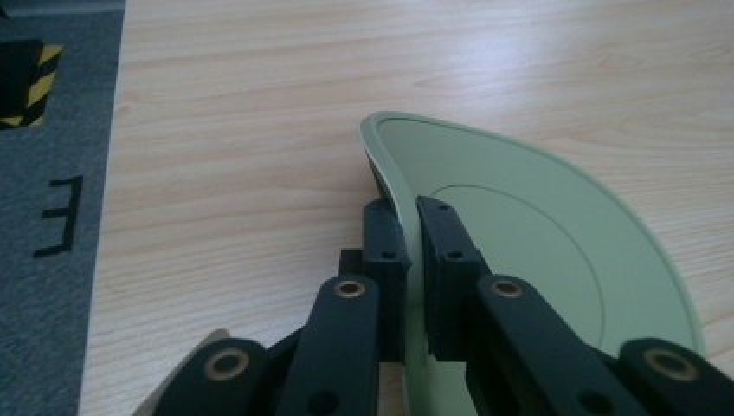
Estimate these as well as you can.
depth order the grey floor vs the surface at <520, 110> - farther: The grey floor.
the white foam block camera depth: No white foam block visible.
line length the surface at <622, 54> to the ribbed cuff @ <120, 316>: Not in view.
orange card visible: No.
